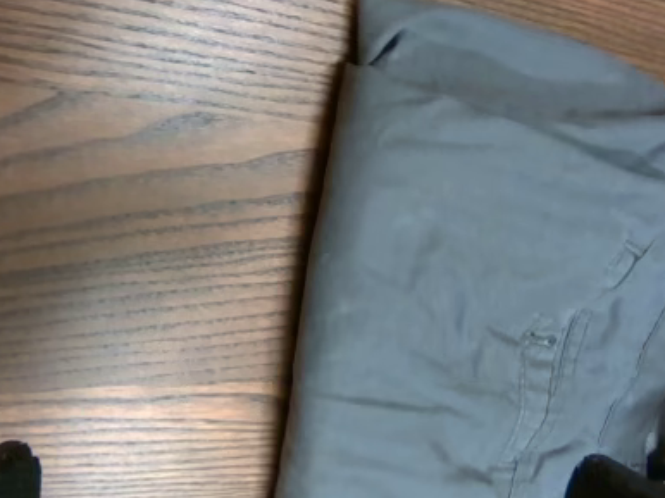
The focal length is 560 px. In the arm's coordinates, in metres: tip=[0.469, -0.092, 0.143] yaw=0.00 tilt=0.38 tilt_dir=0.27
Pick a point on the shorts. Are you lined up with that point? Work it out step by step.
Shorts: pixel (497, 292)
Spot straight below the gripper: (172, 237)
Gap right in the picture ≈ 0.154 m
Gap up in the picture ≈ -0.040 m
Picture right, in the arm's axes = (cos(yaw), sin(yaw)) = (cos(0.00), sin(0.00)) = (1.000, 0.000)
Picture up, in the arm's axes = (-sin(yaw), cos(yaw)) = (0.000, 1.000)
Move = gap right × picture right + gap up × picture up = 0.154 × (1.000, 0.000) + (-0.040) × (0.000, 1.000) = (0.154, -0.040) m
Target = tip + move = (0.469, -0.092) + (0.154, -0.040) = (0.623, -0.132) m
Distance to move = √(0.154² + (-0.040)²) = 0.159 m
Lined up (within 0.02 m)? 0.159 ≥ 0.02, so no
